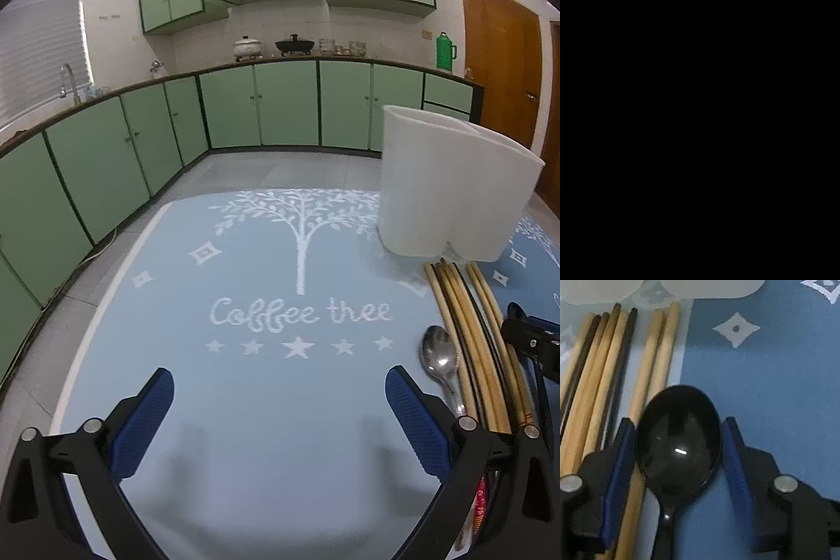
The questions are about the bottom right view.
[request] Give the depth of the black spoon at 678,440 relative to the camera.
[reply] 11.6 cm
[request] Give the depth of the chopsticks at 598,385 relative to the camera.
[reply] 14.9 cm
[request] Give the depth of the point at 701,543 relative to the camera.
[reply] 11.7 cm
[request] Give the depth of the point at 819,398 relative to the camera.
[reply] 13.2 cm
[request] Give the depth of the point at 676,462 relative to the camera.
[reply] 11.5 cm
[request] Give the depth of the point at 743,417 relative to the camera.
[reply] 13.5 cm
